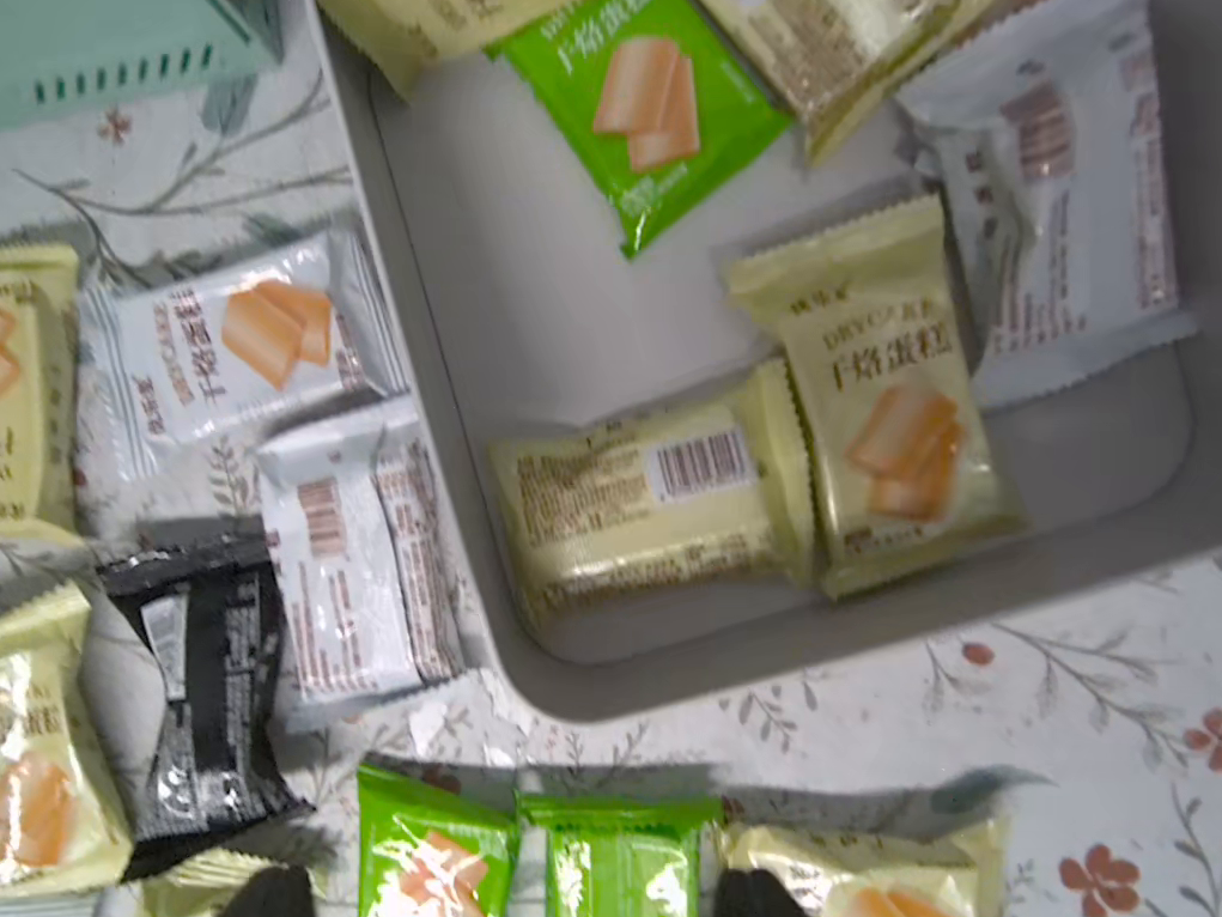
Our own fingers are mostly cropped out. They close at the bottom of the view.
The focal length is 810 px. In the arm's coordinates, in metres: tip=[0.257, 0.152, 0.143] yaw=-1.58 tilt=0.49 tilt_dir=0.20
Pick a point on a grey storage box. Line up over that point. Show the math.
Grey storage box: at (577, 331)
Going straight down, the gripper lands at: (568, 705)
Offset right in the image ≈ -0.001 m
Offset up in the image ≈ 0.085 m
Image right, in the arm's axes = (cos(yaw), sin(yaw)) = (cos(-1.58), sin(-1.58)) = (-0.009, -1.000)
Image up, in the arm's axes = (-sin(yaw), cos(yaw)) = (1.000, -0.009)
Move = offset right · image right + offset up · image up = -0.001 · (-0.009, -1.000) + 0.085 · (1.000, -0.009) = (0.085, 0.000) m
New position = tip + move = (0.257, 0.152) + (0.085, 0.000) = (0.342, 0.152) m
Distance to move = √(0.085² + 0.000²) = 0.085 m
Lined up to begin with (within 0.02 m)? 0.085 ≥ 0.02, so no
